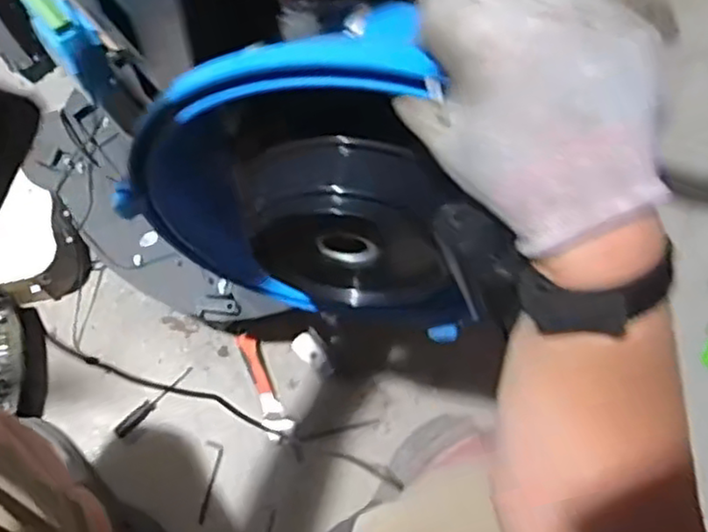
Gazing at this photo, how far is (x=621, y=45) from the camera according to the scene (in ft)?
0.991

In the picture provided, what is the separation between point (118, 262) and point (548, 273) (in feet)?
2.255

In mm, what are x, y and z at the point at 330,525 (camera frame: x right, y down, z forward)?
(-36, 346, 933)

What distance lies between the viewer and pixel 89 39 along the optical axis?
1.782ft

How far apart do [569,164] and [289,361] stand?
768mm

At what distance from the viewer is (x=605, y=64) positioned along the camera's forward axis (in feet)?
0.983

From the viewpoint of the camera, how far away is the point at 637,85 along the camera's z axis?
311 millimetres

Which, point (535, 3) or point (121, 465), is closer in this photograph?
point (535, 3)

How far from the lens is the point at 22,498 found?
0.515 meters

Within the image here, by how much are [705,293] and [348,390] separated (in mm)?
552

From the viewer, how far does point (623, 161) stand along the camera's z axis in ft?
1.016

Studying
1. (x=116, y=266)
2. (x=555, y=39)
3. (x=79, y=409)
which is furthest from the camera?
(x=79, y=409)

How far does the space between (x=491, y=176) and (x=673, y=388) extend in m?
0.158

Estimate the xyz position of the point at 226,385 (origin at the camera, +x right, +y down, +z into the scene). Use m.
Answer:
(-0.190, 0.174, 0.995)

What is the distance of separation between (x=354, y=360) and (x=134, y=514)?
0.375m

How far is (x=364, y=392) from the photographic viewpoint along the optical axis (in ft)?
3.401

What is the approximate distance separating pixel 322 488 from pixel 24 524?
21.59 inches

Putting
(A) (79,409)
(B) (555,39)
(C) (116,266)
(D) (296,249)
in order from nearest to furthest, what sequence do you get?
(B) (555,39) < (D) (296,249) < (C) (116,266) < (A) (79,409)

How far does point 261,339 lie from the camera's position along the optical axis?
102.5 centimetres

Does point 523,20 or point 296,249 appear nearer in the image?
point 523,20

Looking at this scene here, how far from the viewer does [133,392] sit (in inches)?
39.65

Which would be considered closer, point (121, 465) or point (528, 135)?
point (528, 135)

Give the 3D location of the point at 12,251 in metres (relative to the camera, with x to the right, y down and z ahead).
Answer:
(-0.497, -0.021, 0.944)
